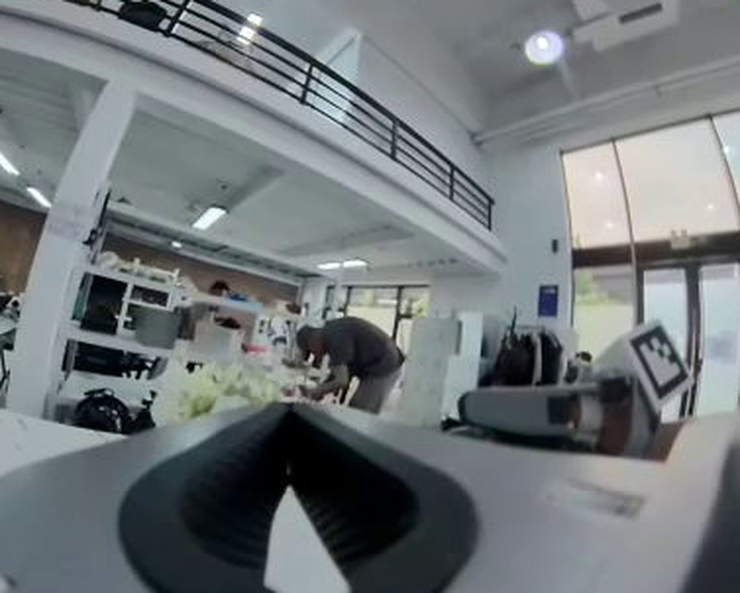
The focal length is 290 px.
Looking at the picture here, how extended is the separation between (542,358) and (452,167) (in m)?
2.91

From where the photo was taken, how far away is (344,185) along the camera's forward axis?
2483mm

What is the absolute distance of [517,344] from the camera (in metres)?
4.12

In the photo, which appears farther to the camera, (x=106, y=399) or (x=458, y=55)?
(x=458, y=55)

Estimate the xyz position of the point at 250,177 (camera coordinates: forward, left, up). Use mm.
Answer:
(2830, 1246, 1290)

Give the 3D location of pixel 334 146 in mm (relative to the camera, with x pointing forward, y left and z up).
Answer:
(2348, 255, 1288)

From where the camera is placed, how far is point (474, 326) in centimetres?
480.7

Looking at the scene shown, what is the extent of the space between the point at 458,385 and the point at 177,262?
5.94 metres

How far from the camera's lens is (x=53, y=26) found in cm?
68.0

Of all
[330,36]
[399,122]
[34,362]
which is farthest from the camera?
[330,36]

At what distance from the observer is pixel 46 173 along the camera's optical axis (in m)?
2.39

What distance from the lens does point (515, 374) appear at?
3.90 meters

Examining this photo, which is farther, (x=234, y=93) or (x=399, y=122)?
(x=399, y=122)

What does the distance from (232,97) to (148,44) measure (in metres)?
0.71

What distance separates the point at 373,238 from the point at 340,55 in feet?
8.83

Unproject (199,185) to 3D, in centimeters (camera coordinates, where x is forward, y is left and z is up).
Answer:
(299.7, 201.8, 135.1)

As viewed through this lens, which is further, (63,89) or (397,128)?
(397,128)

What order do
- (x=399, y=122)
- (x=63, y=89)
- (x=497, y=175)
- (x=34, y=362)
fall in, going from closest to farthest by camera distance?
(x=34, y=362) → (x=63, y=89) → (x=399, y=122) → (x=497, y=175)

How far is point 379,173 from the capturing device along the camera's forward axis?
9.021 ft

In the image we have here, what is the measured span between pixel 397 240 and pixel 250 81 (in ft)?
9.82

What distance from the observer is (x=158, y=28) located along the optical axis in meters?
1.36

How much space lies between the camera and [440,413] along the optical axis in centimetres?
466.2

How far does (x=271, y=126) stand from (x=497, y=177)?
4.51m
